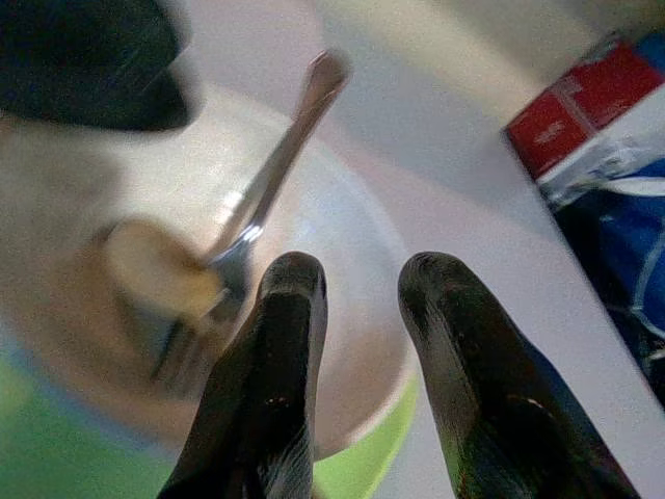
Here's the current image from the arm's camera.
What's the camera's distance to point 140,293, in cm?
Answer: Somewhere near 15.8 cm.
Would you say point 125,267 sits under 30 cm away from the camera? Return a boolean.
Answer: True
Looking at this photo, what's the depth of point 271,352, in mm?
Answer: Roughly 65 mm from the viewpoint.
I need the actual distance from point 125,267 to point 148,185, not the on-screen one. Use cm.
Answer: Around 3.9 cm.
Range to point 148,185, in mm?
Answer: Point 148,185 sits about 179 mm away.
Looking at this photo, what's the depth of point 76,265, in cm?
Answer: It's about 14.6 cm away.
